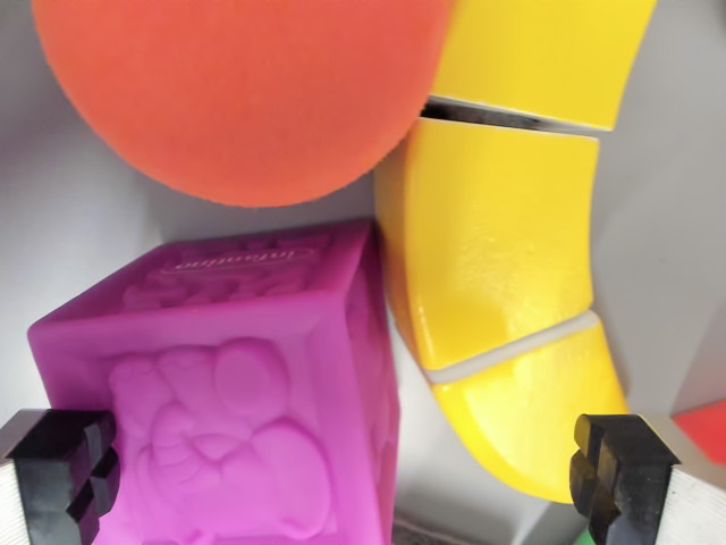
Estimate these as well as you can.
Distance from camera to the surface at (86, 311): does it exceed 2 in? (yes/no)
Yes.
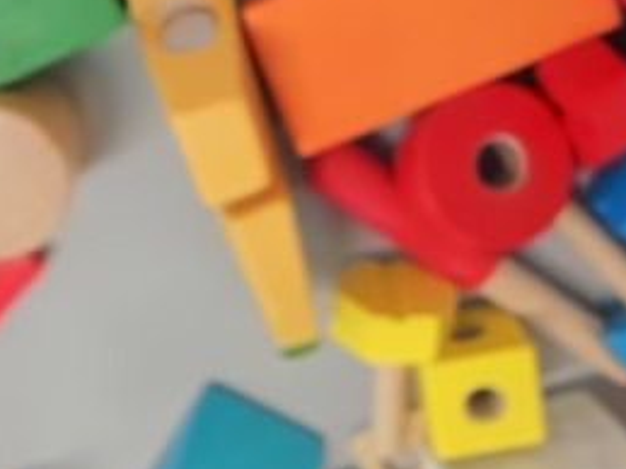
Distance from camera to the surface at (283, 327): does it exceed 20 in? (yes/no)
No.
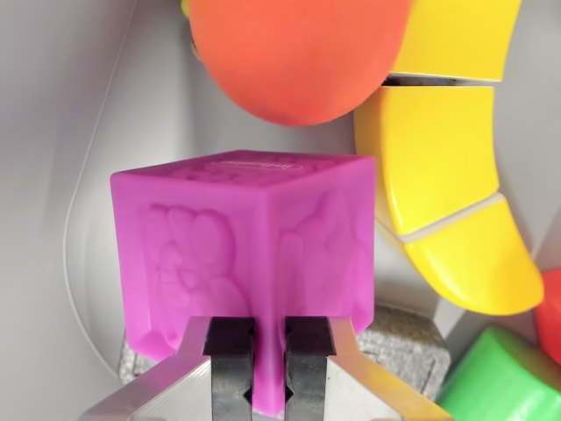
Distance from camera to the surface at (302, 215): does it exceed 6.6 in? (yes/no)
No.
